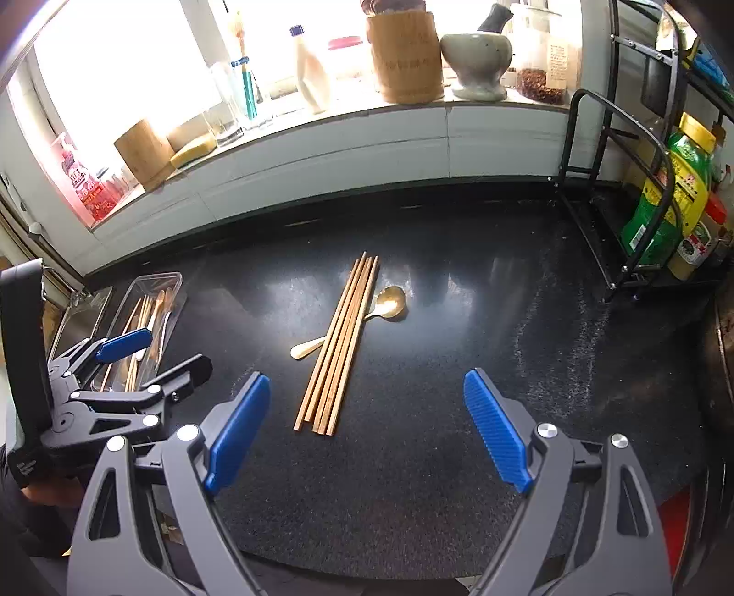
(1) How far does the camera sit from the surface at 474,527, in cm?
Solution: 19.3cm
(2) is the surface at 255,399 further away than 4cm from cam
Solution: yes
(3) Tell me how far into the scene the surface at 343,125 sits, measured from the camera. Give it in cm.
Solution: 34.5cm
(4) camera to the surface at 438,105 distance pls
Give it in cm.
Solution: 31.1cm
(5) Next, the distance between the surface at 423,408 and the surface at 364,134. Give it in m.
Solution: 0.367m
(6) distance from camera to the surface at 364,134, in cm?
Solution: 35.7cm
